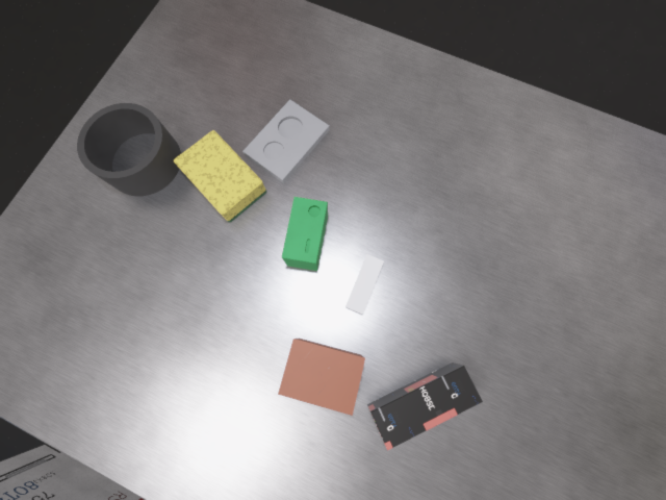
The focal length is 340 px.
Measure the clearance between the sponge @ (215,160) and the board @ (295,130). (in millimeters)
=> About 10 mm.
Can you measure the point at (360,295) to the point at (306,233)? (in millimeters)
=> About 88 mm.
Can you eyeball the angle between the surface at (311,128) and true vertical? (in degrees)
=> About 90°.
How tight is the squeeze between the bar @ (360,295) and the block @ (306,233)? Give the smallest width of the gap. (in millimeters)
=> About 43 mm.
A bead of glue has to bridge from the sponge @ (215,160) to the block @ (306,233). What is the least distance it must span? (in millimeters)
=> About 44 mm.
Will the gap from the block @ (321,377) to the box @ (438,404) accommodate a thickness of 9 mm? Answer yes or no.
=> Yes.
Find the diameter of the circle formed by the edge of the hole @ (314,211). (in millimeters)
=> About 13 mm.
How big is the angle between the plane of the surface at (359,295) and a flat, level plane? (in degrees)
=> About 0°.
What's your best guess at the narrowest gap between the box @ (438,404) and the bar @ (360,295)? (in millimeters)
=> About 83 mm.
